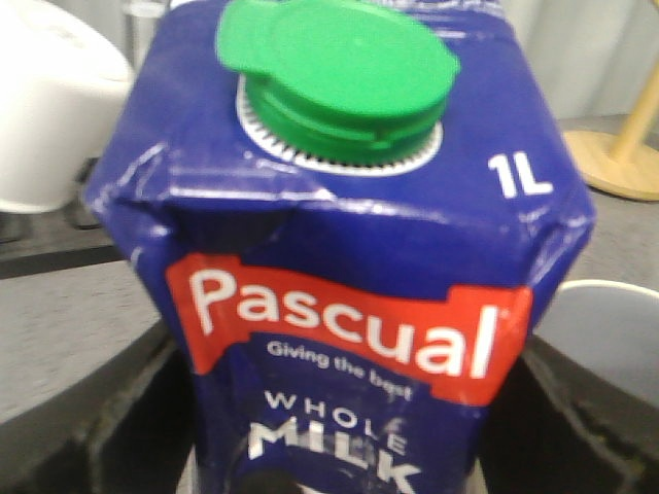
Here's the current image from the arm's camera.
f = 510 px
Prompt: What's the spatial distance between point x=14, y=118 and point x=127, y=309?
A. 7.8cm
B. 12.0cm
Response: B. 12.0cm

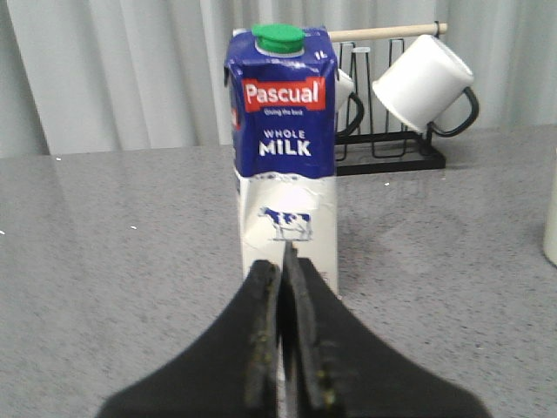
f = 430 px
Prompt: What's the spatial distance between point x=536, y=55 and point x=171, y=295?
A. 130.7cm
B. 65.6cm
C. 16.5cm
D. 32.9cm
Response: B. 65.6cm

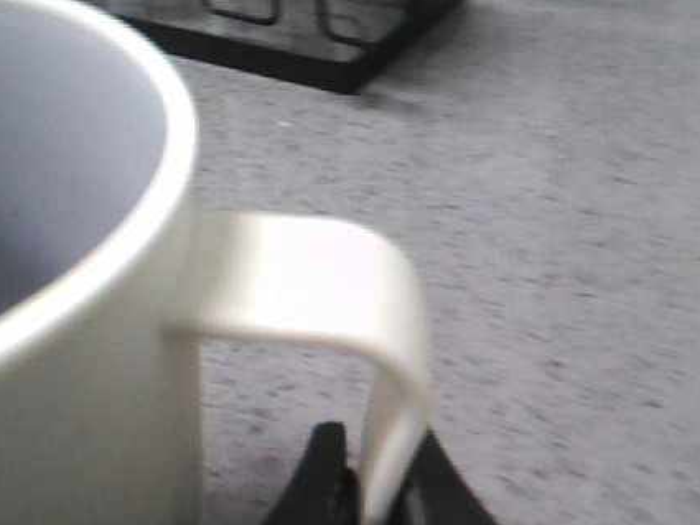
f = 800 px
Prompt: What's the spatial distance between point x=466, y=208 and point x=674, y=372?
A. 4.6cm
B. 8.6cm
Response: B. 8.6cm

